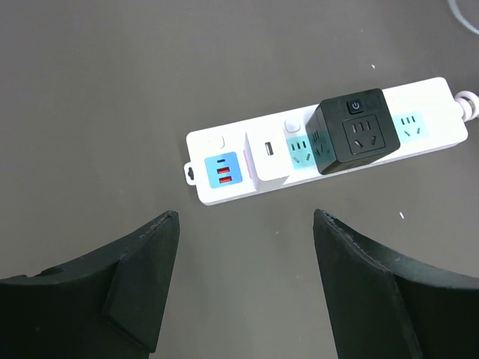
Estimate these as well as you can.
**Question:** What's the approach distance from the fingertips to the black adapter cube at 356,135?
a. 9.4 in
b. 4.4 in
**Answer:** b. 4.4 in

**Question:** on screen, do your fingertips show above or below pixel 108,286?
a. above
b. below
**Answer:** a. above

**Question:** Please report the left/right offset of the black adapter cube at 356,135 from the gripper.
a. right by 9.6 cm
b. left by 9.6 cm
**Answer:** a. right by 9.6 cm

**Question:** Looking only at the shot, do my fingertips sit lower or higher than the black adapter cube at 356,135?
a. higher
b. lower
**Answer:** b. lower

